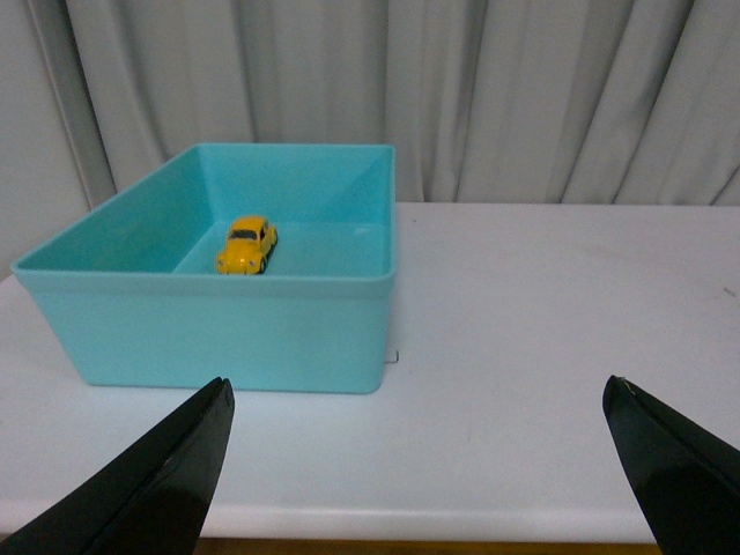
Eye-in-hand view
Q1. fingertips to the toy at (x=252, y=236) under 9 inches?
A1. No.

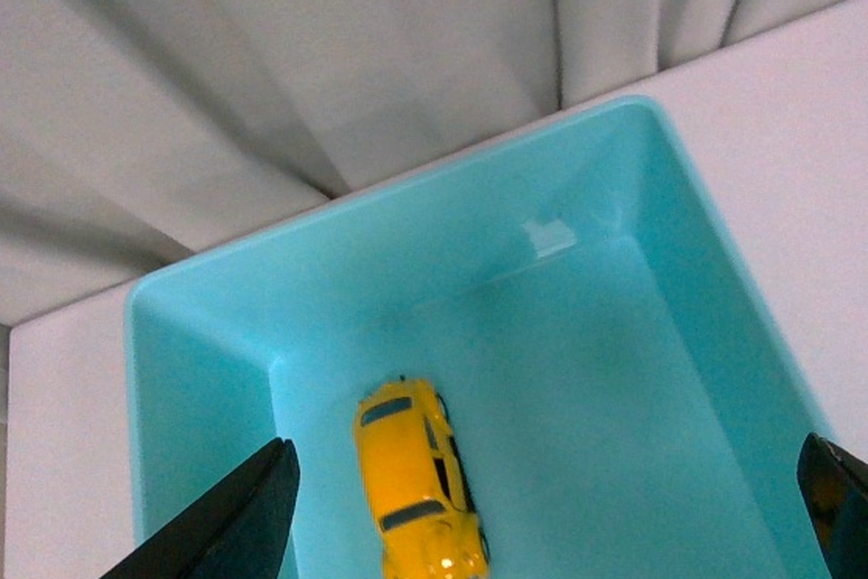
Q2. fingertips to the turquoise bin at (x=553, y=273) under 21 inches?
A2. Yes.

